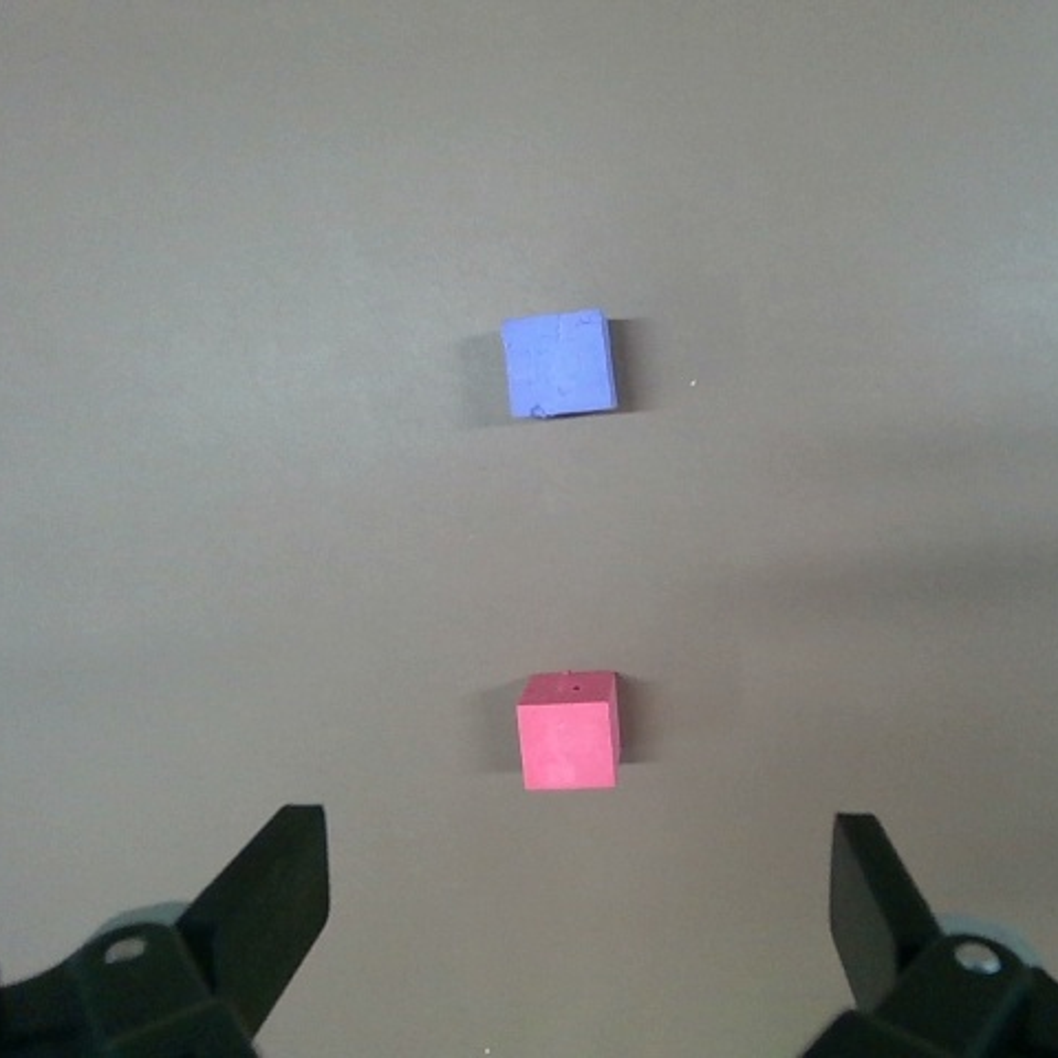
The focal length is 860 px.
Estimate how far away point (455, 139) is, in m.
0.545
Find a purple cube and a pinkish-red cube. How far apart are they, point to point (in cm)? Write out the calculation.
Purple cube: pixel (558, 364), depth: about 51.3 cm
Pinkish-red cube: pixel (567, 735), depth: about 55.1 cm
Gap in the image plane: about 23.1 cm
Depth gap = 55.1 - 51.3 = 3.8 cm
Total distance = sqrt(gap in the image plane^2 + depth gap^2) = sqrt(23.1^2 + 3.8^2) = 23.4 cm
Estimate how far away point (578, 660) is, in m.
0.603
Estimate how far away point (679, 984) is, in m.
0.645
